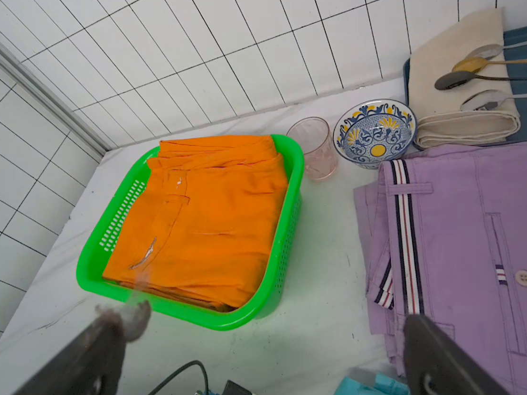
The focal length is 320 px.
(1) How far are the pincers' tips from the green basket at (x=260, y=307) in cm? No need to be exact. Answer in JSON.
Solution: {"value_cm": 28}
